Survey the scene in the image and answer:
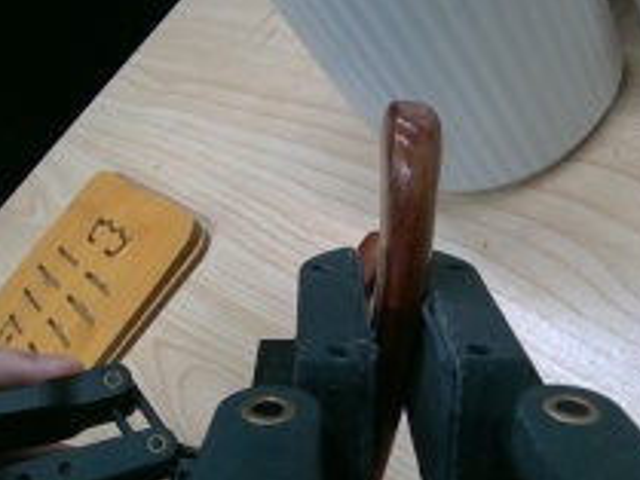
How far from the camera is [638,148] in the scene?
0.655 ft

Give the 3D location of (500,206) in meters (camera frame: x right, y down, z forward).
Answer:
(0.059, -0.011, 0.218)

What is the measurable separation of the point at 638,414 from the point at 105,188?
316mm

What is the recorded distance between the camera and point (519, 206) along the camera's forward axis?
0.213m

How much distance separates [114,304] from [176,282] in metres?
0.034

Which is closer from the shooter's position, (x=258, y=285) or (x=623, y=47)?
(x=623, y=47)

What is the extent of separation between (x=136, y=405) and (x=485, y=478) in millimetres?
127

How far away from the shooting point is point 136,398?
0.181m

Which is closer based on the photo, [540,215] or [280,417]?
[280,417]

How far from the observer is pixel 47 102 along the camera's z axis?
74.3 cm

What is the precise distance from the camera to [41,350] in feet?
1.061

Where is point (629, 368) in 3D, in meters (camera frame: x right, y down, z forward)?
(0.077, 0.032, 0.163)

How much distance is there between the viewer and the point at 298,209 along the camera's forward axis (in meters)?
0.281

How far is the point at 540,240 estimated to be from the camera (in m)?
0.201

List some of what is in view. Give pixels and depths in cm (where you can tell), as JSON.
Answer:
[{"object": "carved wooden trivet", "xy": [87, 270], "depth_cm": 34.3}, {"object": "dark wooden spoon", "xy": [408, 184]}]

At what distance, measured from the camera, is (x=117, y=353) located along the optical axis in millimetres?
292

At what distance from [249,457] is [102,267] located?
0.960 feet

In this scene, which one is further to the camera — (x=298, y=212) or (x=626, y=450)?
(x=298, y=212)
